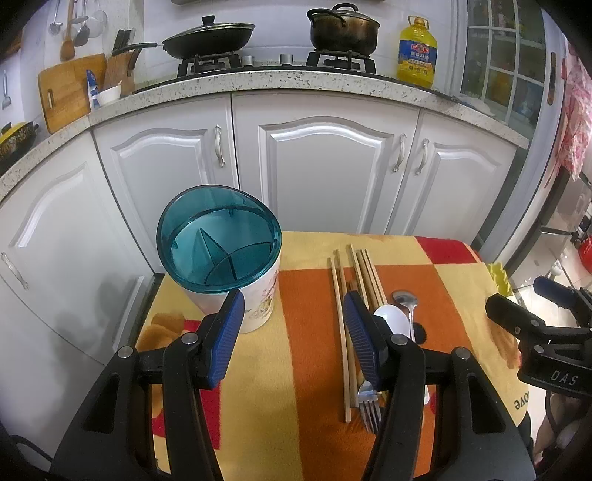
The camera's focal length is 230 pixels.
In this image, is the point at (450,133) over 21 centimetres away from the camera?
Yes
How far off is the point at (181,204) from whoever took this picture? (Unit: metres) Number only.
0.219
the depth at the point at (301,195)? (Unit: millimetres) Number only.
606
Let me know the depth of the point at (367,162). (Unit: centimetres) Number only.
53.3
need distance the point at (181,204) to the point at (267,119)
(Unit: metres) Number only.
0.342
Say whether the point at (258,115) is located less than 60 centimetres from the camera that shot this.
Yes
